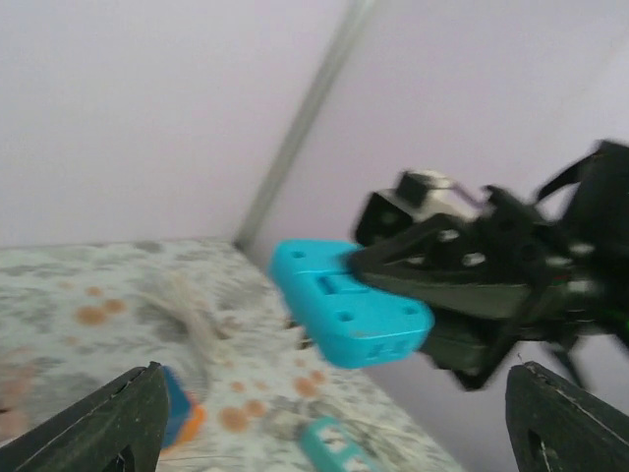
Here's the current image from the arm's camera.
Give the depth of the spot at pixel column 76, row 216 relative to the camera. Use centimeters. Roughly 66.7 cm from the viewpoint.
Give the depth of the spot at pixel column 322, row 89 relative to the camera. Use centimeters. Roughly 85.7 cm from the viewpoint.
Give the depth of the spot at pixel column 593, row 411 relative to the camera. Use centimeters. Roughly 6.6 cm from the viewpoint.
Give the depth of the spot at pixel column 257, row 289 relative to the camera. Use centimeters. Roughly 84.3 cm from the viewpoint.
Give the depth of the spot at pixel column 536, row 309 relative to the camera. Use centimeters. Roughly 19.6 cm from the viewpoint.
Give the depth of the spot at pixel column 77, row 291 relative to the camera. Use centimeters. Roughly 61.1 cm from the viewpoint.
